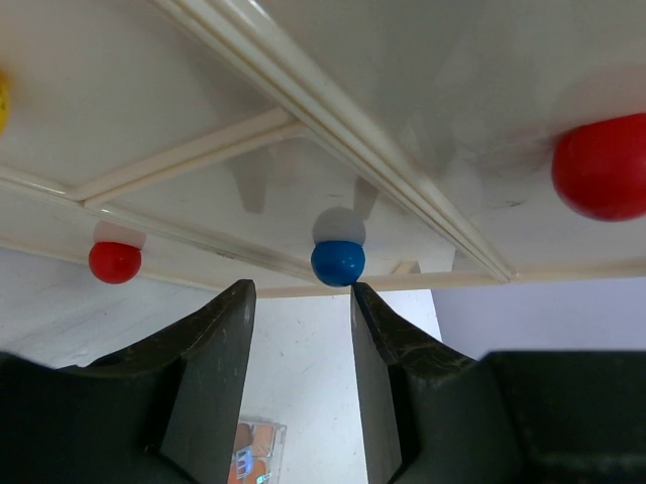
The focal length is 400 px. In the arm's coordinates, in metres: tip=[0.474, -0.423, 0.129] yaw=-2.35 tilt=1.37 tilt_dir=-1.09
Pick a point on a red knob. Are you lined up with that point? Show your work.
Red knob: pixel (115, 262)
Spot straight below the gripper: (301, 290)
Gap right in the image ≈ -0.042 m
Gap up in the image ≈ 0.010 m
Image right, in the arm's axes = (cos(yaw), sin(yaw)) = (cos(-2.35), sin(-2.35)) = (-0.703, -0.711)
Image up, in the arm's axes = (-sin(yaw), cos(yaw)) = (0.711, -0.703)
Move = gap right × image right + gap up × image up = -0.042 × (-0.703, -0.711) + 0.010 × (0.711, -0.703) = (0.037, 0.023) m
Target = tip + move = (0.474, -0.423) + (0.037, 0.023) = (0.511, -0.400) m
Length of the move = √(0.037² + 0.023²) = 0.044 m
Lined up (within 0.02 m)? 0.044 ≥ 0.02, so no
